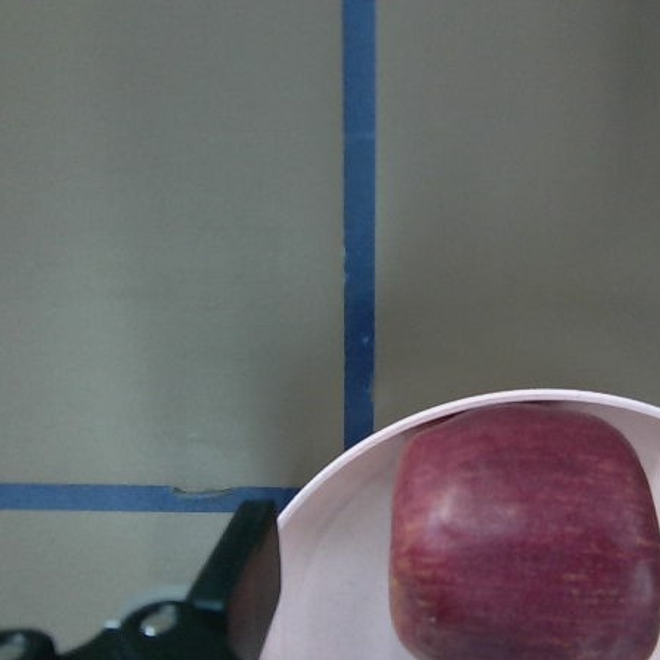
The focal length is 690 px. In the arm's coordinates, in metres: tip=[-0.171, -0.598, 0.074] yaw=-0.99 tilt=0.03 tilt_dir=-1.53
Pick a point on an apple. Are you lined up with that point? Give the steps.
Apple: at (529, 572)
Where the gripper would land: (483, 519)
Gap right in the picture ~ 0.009 m
Gap up in the picture ~ -0.010 m
Picture right, in the arm's axes = (cos(yaw), sin(yaw)) = (cos(-0.99), sin(-0.99)) = (0.549, -0.836)
Picture up, in the arm's axes = (-sin(yaw), cos(yaw)) = (0.836, 0.549)
Move = gap right * picture right + gap up * picture up = 0.009 * (0.549, -0.836) + (-0.010) * (0.836, 0.549) = (-0.003, -0.013) m
Target = tip + move = (-0.171, -0.598) + (-0.003, -0.013) = (-0.174, -0.611) m
Length of the move = sqrt((-0.003)**2 + (-0.013)**2) = 0.013 m
Lined up (within 0.02 m)? 0.013 < 0.02, so yes
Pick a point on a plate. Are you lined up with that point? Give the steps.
Plate: at (335, 650)
Where the gripper would land: (483, 519)
Gap right in the picture ~ -0.047 m
Gap up in the picture ~ -0.081 m
Picture right, in the arm's axes = (cos(yaw), sin(yaw)) = (cos(-0.99), sin(-0.99)) = (0.549, -0.836)
Picture up, in the arm's axes = (-sin(yaw), cos(yaw)) = (0.836, 0.549)
Move = gap right * picture right + gap up * picture up = -0.047 * (0.549, -0.836) + (-0.081) * (0.836, 0.549) = (-0.094, -0.005) m
Target = tip + move = (-0.171, -0.598) + (-0.094, -0.005) = (-0.265, -0.603) m
Length of the move = sqrt((-0.094)**2 + (-0.005)**2) = 0.094 m
Lined up (within 0.02 m)? 0.094 >= 0.02, so no
